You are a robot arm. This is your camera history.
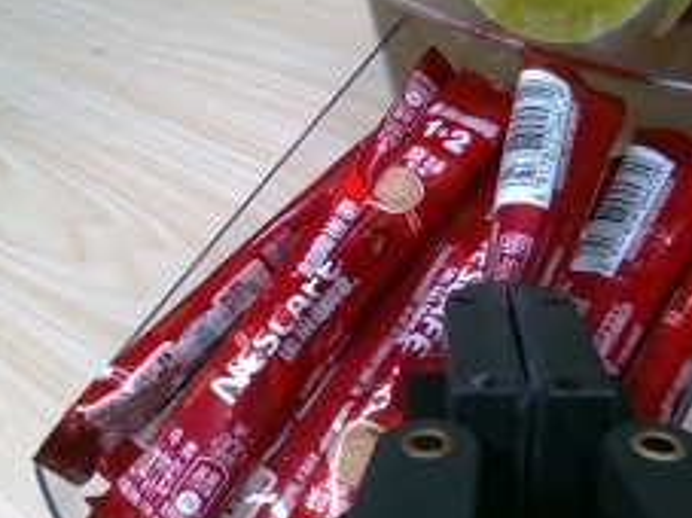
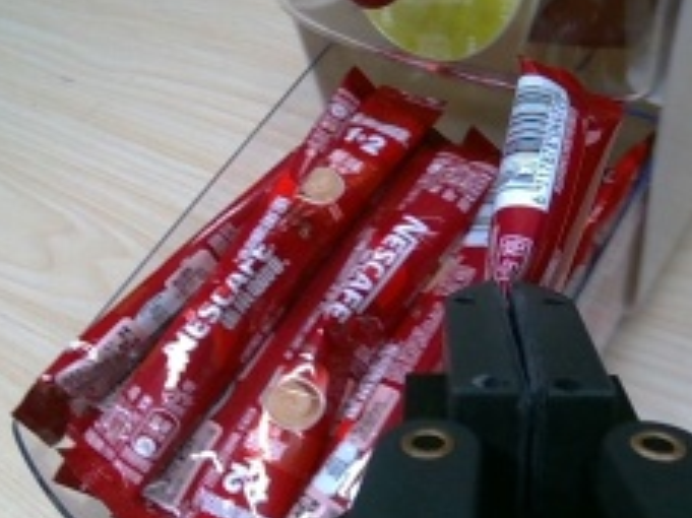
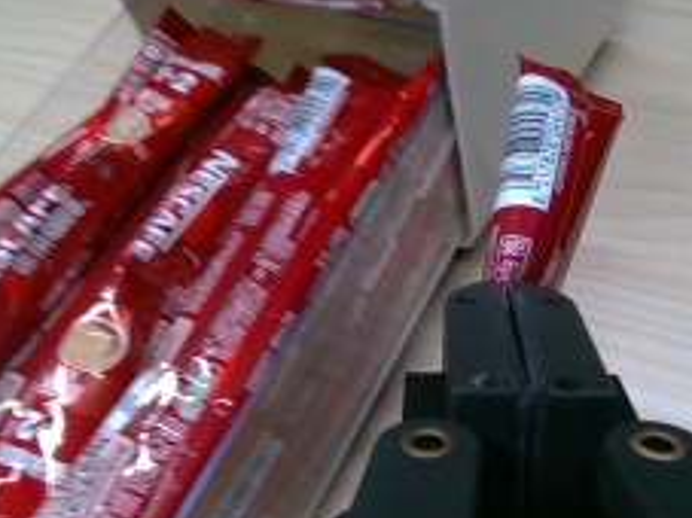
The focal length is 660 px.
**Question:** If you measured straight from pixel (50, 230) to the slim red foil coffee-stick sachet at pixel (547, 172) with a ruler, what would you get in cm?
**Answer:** As the crow flies, pixel (50, 230) to the slim red foil coffee-stick sachet at pixel (547, 172) is 13.0 cm.

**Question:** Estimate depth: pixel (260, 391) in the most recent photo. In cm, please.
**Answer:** From the lens, pixel (260, 391) in the most recent photo is about 14.5 cm away.

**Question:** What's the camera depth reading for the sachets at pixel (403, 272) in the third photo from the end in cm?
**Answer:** The sachets at pixel (403, 272) in the third photo from the end has a depth from the camera of 16.6 cm.

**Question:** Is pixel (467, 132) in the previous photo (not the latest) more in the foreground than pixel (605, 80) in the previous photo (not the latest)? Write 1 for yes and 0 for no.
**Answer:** 0

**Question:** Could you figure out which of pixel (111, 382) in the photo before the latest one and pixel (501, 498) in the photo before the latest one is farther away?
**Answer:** As for pixel (111, 382) in the photo before the latest one and pixel (501, 498) in the photo before the latest one, the farther away is pixel (111, 382) in the photo before the latest one.

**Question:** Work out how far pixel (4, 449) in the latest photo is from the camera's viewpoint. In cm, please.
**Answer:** The distance between the lens and pixel (4, 449) in the latest photo is 16.6 cm.

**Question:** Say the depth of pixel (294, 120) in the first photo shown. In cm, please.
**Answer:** Judging by eye, pixel (294, 120) in the first photo shown is 31.9 cm from the camera.

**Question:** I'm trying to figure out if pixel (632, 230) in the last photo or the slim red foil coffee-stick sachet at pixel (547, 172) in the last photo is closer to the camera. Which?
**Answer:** Out of pixel (632, 230) in the last photo and the slim red foil coffee-stick sachet at pixel (547, 172) in the last photo, closest to the camera is the slim red foil coffee-stick sachet at pixel (547, 172) in the last photo.

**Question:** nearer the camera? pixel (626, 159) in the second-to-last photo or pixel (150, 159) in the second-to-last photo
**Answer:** Comparing pixel (626, 159) in the second-to-last photo and pixel (150, 159) in the second-to-last photo, the smaller distance from the camera belongs to pixel (626, 159) in the second-to-last photo.

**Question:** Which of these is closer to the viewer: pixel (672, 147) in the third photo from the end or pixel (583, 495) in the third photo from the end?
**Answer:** Looking at pixel (672, 147) in the third photo from the end and pixel (583, 495) in the third photo from the end, the camera sits closer to pixel (583, 495) in the third photo from the end.

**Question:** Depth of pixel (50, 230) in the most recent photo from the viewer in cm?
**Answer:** The depth of pixel (50, 230) in the most recent photo is 18.3 cm.

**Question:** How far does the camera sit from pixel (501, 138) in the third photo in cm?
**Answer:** The depth at pixel (501, 138) in the third photo is 20.6 cm.

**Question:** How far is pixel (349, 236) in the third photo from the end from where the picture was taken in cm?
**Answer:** The distance from the camera to pixel (349, 236) in the third photo from the end is 15.7 cm.

